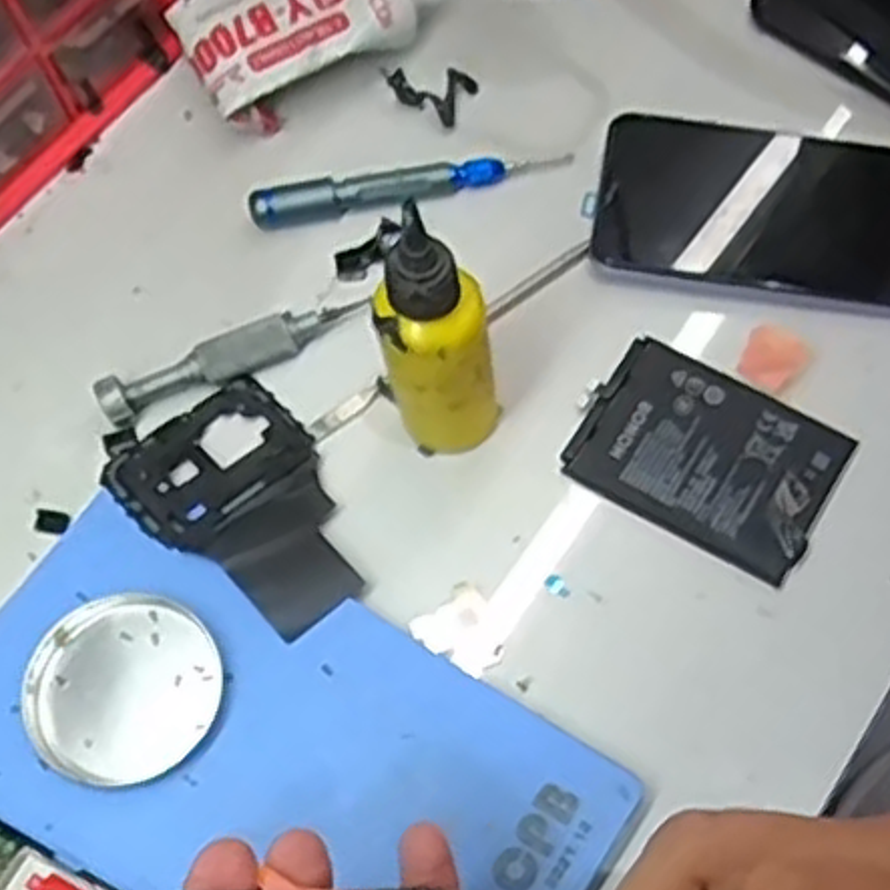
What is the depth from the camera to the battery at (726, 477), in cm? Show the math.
Opposite edges: (591, 398), (819, 517)
Physical span across the view ≈ 9.5 cm
Span in the image = √((819 - 591)² + (517 - 398)²) = 257 px
Focal length ≈ 1120 px
Depth = focal length · physical span / span in the image = 1120 · 9.5 / 257 = 41.4 cm
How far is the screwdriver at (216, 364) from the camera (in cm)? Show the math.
Opposite edges: (99, 408), (370, 304)
Physical span across the view ≈ 10.9 cm
Span in the image = √((370 - 99)² + (408 - 304)²) = 290 px
Depth = focal length · physical span / span in the image = 1120 · 10.9 / 290 = 42.1 cm
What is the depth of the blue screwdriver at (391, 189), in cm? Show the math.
Opposite edges: (248, 211), (569, 162)
Physical span across the view ≈ 13.1 cm
Span in the image = √((569 - 248)² + (211 - 162)²) = 325 px
Depth = focal length · physical span / span in the image = 1120 · 13.1 / 325 = 45.1 cm
